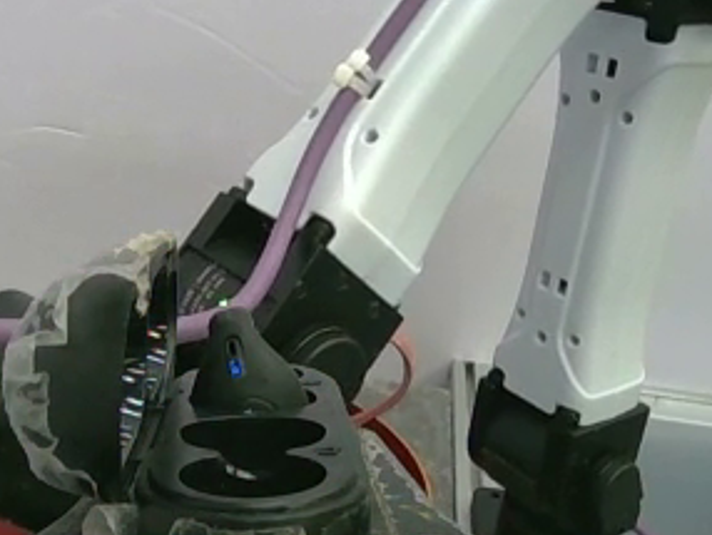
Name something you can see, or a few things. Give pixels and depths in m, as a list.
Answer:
- charging case (252, 511): 0.092 m

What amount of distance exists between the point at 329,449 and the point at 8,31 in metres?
0.77

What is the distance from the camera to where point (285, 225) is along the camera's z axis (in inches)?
13.46

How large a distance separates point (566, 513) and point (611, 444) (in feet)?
0.14

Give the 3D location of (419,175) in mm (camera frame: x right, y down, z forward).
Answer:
(22, -33, 358)

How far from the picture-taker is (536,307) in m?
0.50

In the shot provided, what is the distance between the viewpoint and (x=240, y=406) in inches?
4.77

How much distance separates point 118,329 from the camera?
0.10 m

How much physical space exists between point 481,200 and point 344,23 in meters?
0.18

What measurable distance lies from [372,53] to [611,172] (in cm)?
14.4

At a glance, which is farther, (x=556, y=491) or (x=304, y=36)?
(x=304, y=36)

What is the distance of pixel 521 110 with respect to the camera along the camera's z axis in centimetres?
79.7

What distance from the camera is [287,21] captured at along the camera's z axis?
775 mm

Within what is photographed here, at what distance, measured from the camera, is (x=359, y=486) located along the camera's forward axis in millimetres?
104

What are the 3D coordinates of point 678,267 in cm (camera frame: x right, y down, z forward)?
(26.2, 0.1, 82.5)

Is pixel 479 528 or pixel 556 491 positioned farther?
pixel 479 528

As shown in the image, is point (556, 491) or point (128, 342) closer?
point (128, 342)

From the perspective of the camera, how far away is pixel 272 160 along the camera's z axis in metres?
0.37
